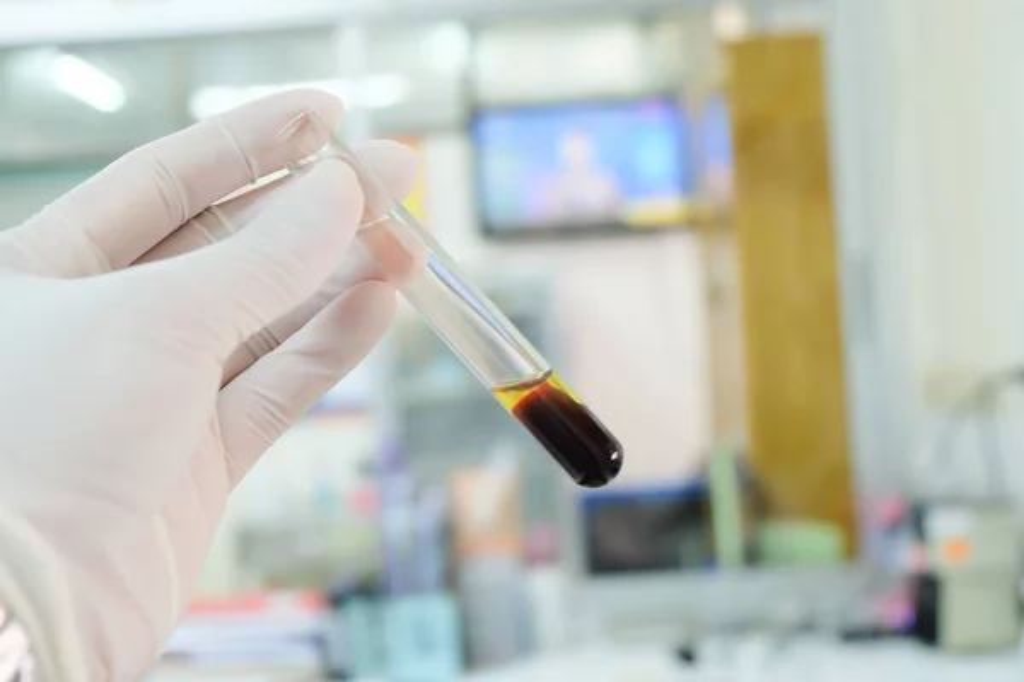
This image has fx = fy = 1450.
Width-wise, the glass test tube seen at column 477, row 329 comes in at 0.5 in.
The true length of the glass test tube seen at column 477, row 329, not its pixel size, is 3.8 in.
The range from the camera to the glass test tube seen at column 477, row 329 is 11.6 in.
